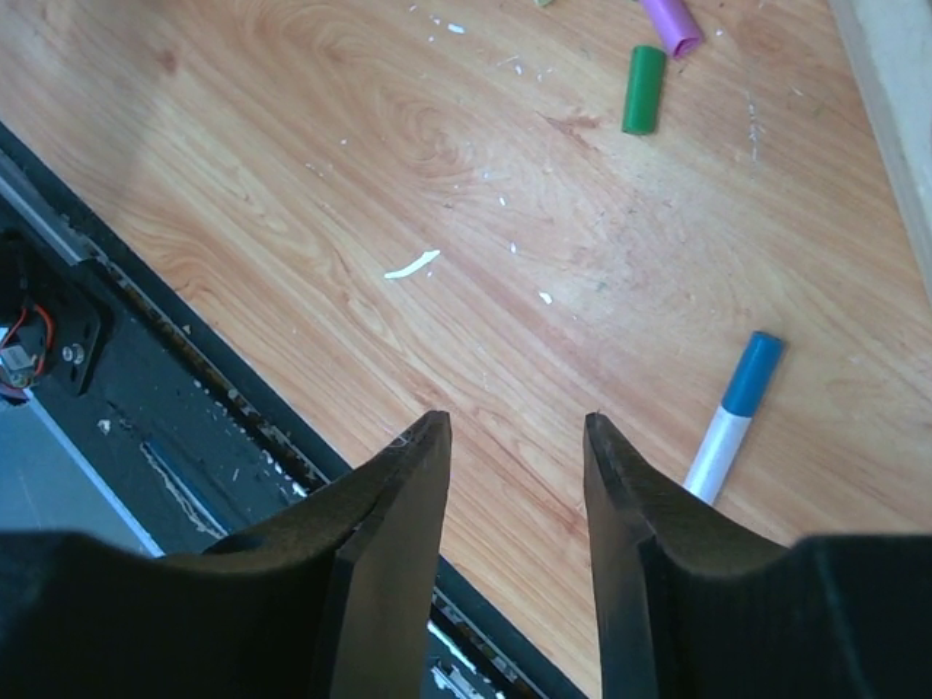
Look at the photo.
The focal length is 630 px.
What's the lateral misalignment of the blue cap @ (759, 360) relative to the jaws, in metres?
right 0.083 m

Do we move right or left to line up with the green cap @ (648, 64)?
right

Determine the axial distance between the fingertips and the green cap @ (648, 64). [metres]
around 0.148 m

Along the gripper's forward direction, how far do the fingertips have left to the blue cap @ (759, 360), in metres?
around 0.059 m

